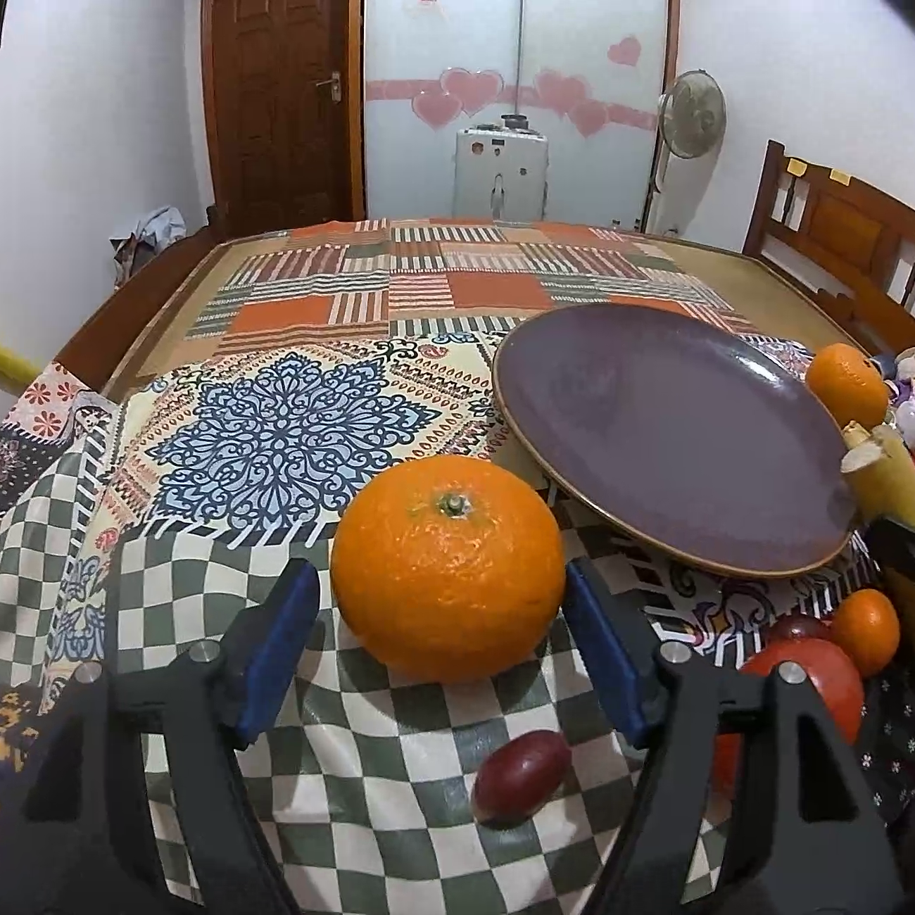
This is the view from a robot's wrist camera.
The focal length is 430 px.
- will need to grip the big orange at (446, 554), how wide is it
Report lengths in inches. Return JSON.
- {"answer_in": 2.2}
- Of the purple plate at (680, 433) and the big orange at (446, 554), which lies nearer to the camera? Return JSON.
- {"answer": "big orange"}
